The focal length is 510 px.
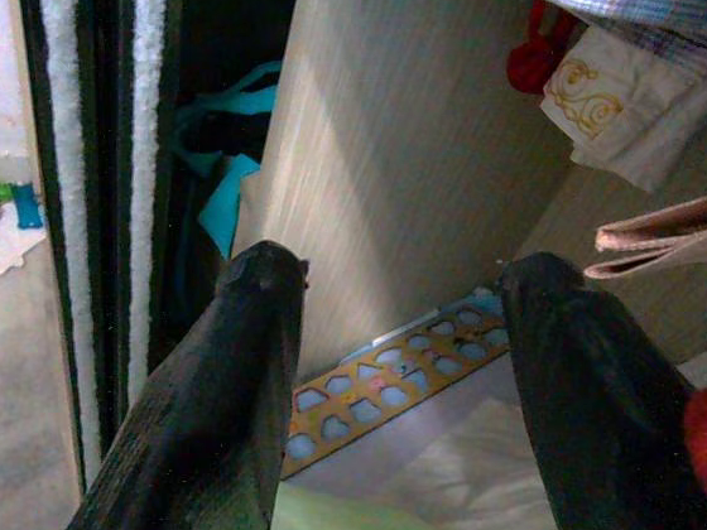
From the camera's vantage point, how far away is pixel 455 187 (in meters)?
0.492

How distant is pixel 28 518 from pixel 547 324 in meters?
0.837

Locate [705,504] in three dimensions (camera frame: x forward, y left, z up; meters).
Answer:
(0.053, -0.036, -0.025)

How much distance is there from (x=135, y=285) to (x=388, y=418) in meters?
0.306

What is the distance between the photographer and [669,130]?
0.301 meters

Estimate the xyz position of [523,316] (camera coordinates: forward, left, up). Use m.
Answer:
(0.091, -0.030, -0.009)

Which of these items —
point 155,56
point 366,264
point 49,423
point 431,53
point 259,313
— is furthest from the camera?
point 49,423

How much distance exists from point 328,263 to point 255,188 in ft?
0.396

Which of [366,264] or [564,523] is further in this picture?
[366,264]

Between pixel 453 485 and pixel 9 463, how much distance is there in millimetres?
648

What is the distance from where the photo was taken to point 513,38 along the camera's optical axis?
385mm

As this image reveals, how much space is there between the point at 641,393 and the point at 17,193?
1.260m

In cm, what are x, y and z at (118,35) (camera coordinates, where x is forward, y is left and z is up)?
(20.6, 9.6, 9.4)

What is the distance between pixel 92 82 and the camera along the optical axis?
0.222 metres

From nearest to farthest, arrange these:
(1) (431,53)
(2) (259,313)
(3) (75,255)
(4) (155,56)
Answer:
(2) (259,313)
(4) (155,56)
(3) (75,255)
(1) (431,53)

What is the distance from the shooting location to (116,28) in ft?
0.673

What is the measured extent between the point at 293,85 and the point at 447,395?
0.354 m

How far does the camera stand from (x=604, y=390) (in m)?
0.064

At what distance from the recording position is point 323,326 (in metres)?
0.545

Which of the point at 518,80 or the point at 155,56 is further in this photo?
the point at 518,80

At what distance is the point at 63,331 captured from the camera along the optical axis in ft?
1.087

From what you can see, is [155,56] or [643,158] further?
[643,158]

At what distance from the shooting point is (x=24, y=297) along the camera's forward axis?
3.022 feet
